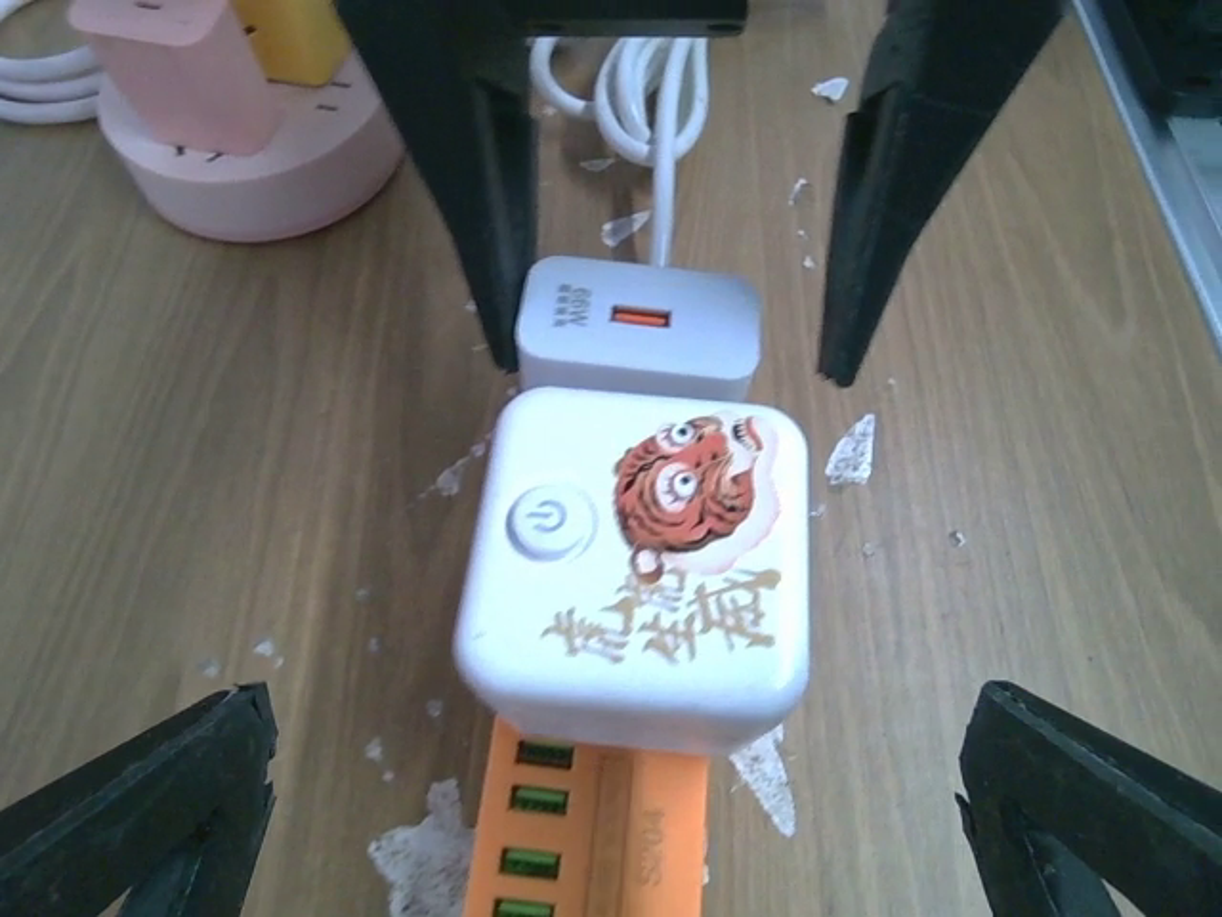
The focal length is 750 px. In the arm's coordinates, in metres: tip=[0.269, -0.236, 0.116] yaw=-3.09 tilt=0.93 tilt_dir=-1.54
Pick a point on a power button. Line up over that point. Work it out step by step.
Power button: at (548, 516)
Going straight down, the gripper lands at: (607, 786)
Error right in the picture ≈ -0.010 m
Error up in the picture ≈ 0.036 m
Picture right, in the arm's axes = (cos(yaw), sin(yaw)) = (cos(-3.09), sin(-3.09)) = (-0.999, -0.052)
Picture up, in the arm's axes = (-sin(yaw), cos(yaw)) = (0.052, -0.999)
Move = error right · picture right + error up · picture up = -0.010 · (-0.999, -0.052) + 0.036 · (0.052, -0.999) = (0.012, -0.035) m
Target = tip + move = (0.269, -0.236) + (0.012, -0.035) = (0.281, -0.271) m
Length of the move = √(0.012² + (-0.035)²) = 0.037 m
Lined up already (within 0.02 m)? 0.037 ≥ 0.02, so no
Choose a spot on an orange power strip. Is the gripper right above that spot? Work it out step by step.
Orange power strip: at (587, 830)
Going straight down, the gripper lands at: (607, 786)
Error right in the picture ≈ -0.004 m
Error up in the picture ≈ -0.009 m
Picture right, in the arm's axes = (cos(yaw), sin(yaw)) = (cos(-3.09), sin(-3.09)) = (-0.999, -0.052)
Picture up, in the arm's axes = (-sin(yaw), cos(yaw)) = (0.052, -0.999)
Move = error right · picture right + error up · picture up = -0.004 · (-0.999, -0.052) + (-0.009) · (0.052, -0.999) = (0.004, 0.009) m
Target = tip + move = (0.269, -0.236) + (0.004, 0.009) = (0.273, -0.227) m
Length of the move = √(0.004² + 0.009²) = 0.010 m
Lined up (within 0.02 m)? 0.010 < 0.02, so yes
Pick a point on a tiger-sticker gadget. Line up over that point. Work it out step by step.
Tiger-sticker gadget: at (697, 505)
Going straight down, the gripper lands at: (607, 786)
Error right in the picture ≈ 0.015 m
Error up in the picture ≈ 0.038 m
Picture right, in the arm's axes = (cos(yaw), sin(yaw)) = (cos(-3.09), sin(-3.09)) = (-0.999, -0.052)
Picture up, in the arm's axes = (-sin(yaw), cos(yaw)) = (0.052, -0.999)
Move = error right · picture right + error up · picture up = 0.015 · (-0.999, -0.052) + 0.038 · (0.052, -0.999) = (-0.013, -0.039) m
Target = tip + move = (0.269, -0.236) + (-0.013, -0.039) = (0.256, -0.275) m
Length of the move = √((-0.013)² + (-0.039)²) = 0.041 m
Lined up already (within 0.02 m)? 0.041 ≥ 0.02, so no
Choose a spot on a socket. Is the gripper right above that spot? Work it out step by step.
Socket: at (333, 153)
Going straight down, the gripper lands at: (607, 786)
Error right in the picture ≈ -0.090 m
Error up in the picture ≈ 0.198 m
Picture right, in the arm's axes = (cos(yaw), sin(yaw)) = (cos(-3.09), sin(-3.09)) = (-0.999, -0.052)
Picture up, in the arm's axes = (-sin(yaw), cos(yaw)) = (0.052, -0.999)
Move = error right · picture right + error up · picture up = -0.090 · (-0.999, -0.052) + 0.198 · (0.052, -0.999) = (0.100, -0.193) m
Target = tip + move = (0.269, -0.236) + (0.100, -0.193) = (0.369, -0.429) m
Length of the move = √(0.100² + (-0.193)²) = 0.217 m
Lined up (within 0.02 m)? 0.217 ≥ 0.02, so no
